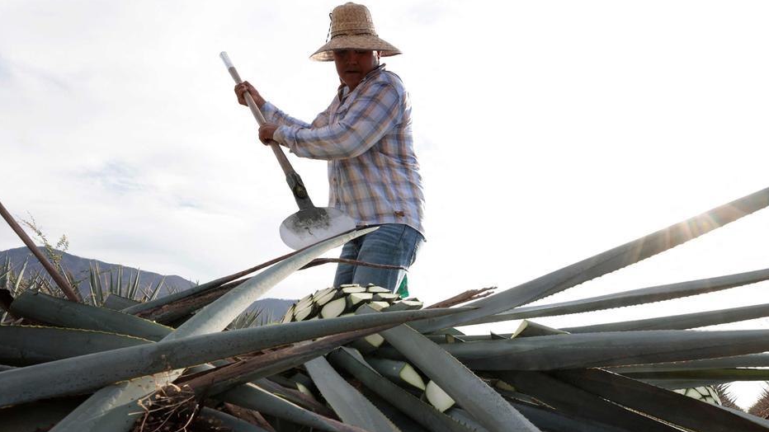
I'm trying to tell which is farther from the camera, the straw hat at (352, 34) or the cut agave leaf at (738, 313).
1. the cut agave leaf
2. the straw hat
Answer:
2.
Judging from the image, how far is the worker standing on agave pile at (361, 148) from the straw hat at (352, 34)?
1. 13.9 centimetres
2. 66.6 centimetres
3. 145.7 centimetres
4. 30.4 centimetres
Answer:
2.
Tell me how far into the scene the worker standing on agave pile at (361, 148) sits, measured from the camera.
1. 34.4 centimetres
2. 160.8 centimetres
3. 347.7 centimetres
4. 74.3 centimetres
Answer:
3.
